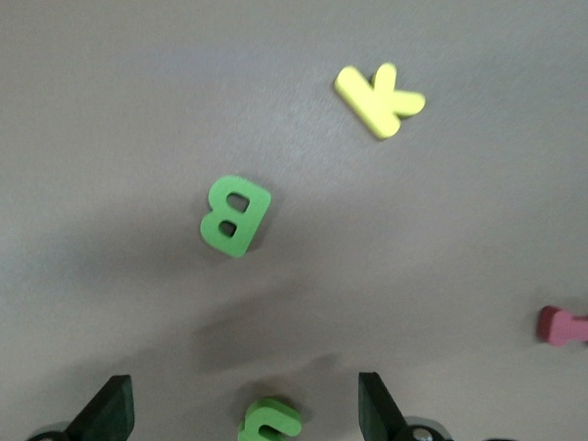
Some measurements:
If the small green letter @ column 270, row 428 stays put and the pink letter @ column 560, row 325 is nudged sideways toward it, is the pink letter @ column 560, row 325 nudged left or right? Return JSON.
=> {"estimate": "left"}
Would the small green letter @ column 270, row 428 have to move leftward in the image to sit directly above or below the pink letter @ column 560, row 325? Return JSON.
=> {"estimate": "no"}
